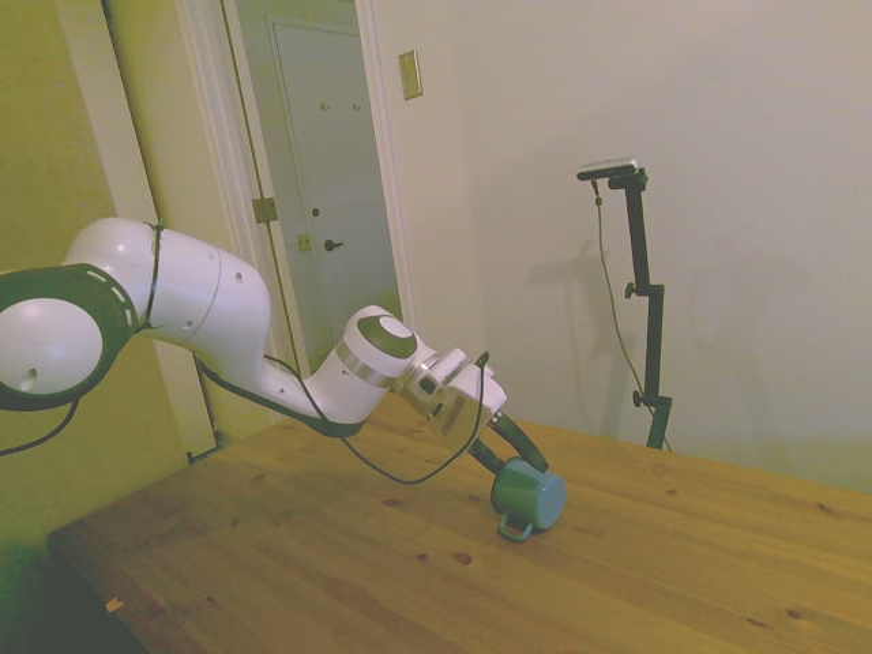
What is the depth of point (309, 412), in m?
0.70
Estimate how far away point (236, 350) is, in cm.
56.6
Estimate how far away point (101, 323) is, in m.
0.41
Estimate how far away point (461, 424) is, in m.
0.78
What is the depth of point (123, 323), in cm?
44.6
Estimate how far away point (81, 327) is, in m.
0.40
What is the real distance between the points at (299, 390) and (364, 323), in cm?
12.0
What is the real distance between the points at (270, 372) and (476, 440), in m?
0.33
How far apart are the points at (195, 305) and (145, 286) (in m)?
0.05
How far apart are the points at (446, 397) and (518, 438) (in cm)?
11.2
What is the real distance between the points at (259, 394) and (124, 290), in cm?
21.3
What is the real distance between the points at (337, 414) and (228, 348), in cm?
20.0
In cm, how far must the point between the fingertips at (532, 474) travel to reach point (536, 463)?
5.0
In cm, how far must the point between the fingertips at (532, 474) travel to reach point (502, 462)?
5.8
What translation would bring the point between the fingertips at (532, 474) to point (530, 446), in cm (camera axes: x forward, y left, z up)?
-3.4, 0.8, 4.8
